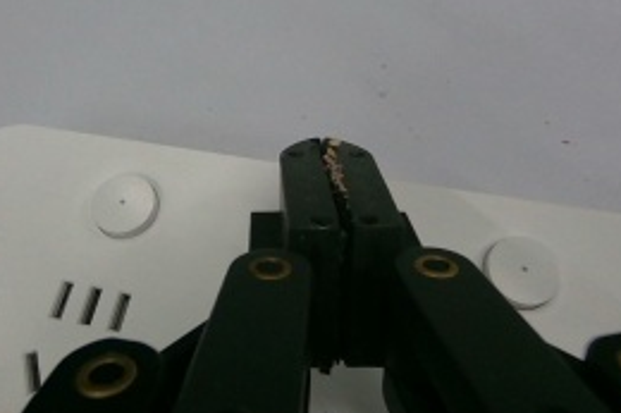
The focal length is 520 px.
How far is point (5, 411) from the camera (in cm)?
9.6
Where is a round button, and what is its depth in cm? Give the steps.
Pixel: (125, 204)
Opposite edges: (96, 221), (155, 191)
Span in the image = sqrt((155 - 96)^2 + (221 - 191)^2) = 66 px
Physical span ≈ 1.4 cm
Distance from the camera = focal length * physical span / span in the image = 520 * 1.4 / 66 = 11.0 cm
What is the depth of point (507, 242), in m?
0.105
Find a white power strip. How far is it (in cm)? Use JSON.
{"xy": [77, 239], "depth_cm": 11.1}
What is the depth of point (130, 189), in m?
0.114
